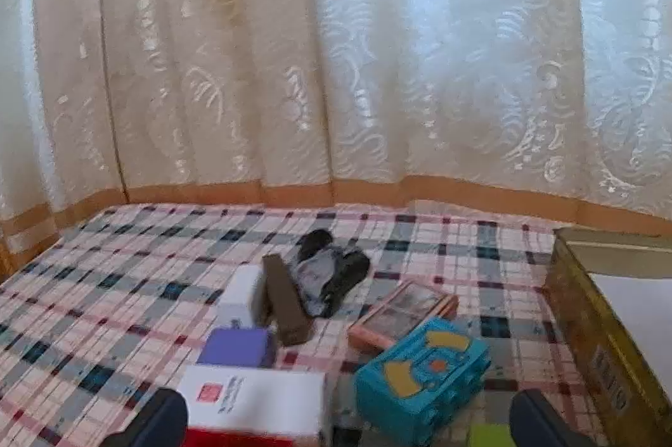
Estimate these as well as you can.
How wide is the white box at <239, 304> from the gripper's point of view?
Answer: 0.026 meters
Tell me how far into the scene the white box at <239, 304> sits, measured from the camera.
Answer: 0.226 meters
At what distance from the camera does the checked cloth at <57, 358> appear?
Answer: 0.228 meters
